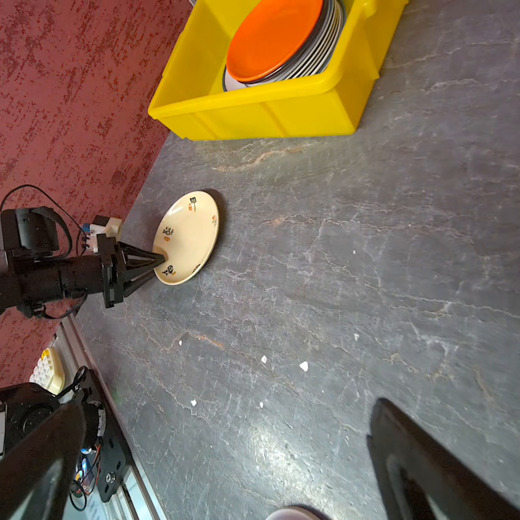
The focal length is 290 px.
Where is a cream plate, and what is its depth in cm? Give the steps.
Location: (187, 230)
Endpoints: (162, 281), (209, 194)
Size in the image = √((209 − 162)² + (281 − 194)²) = 99 px
Real size ≈ 15.4 cm
Distance from the camera = focal length × real size ÷ size in the image = 290 × 15.4 ÷ 99 = 45.1 cm
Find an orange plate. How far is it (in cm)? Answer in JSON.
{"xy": [274, 31], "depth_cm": 41.6}
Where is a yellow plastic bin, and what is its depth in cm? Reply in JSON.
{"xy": [314, 105], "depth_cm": 32.3}
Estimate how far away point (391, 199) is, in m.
0.30
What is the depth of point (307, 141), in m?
0.39
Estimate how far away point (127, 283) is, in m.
0.46
